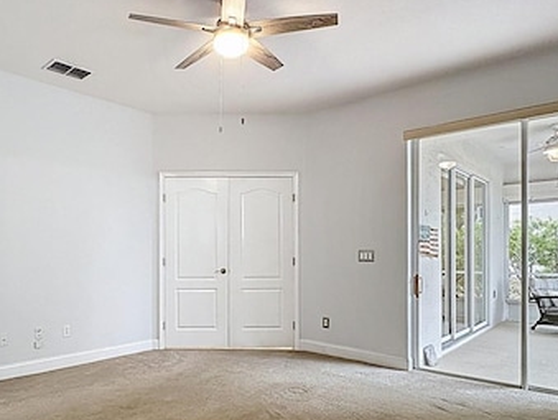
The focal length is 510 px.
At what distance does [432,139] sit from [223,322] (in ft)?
10.2

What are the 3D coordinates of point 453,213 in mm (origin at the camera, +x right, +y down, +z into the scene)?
(1969, 67, 6344)

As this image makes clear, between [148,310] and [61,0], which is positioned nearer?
[61,0]

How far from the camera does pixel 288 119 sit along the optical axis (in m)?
6.40

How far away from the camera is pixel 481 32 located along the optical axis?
4.24 meters

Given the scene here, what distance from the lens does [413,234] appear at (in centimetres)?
555

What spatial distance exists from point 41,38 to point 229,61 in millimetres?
1586

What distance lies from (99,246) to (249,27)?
324 centimetres

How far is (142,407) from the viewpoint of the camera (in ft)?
12.1

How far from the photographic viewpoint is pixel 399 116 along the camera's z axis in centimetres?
563

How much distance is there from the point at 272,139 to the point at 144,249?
2070mm

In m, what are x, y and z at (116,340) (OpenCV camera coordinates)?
(-1.87, 1.49, 5.51)

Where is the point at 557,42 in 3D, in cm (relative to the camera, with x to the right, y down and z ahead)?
(212, -128, 452)

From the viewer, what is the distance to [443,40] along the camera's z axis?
14.3ft

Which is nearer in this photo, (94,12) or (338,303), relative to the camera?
(94,12)

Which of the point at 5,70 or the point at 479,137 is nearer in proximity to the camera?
the point at 5,70

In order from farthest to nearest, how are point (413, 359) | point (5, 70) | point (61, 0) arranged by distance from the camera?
point (413, 359), point (5, 70), point (61, 0)

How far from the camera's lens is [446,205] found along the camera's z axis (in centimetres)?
626

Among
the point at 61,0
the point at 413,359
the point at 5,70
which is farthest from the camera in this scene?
the point at 413,359

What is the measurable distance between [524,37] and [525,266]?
77.8 inches

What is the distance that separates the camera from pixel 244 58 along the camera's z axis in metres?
4.52

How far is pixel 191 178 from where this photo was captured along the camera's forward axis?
628 centimetres

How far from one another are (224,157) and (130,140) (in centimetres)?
116
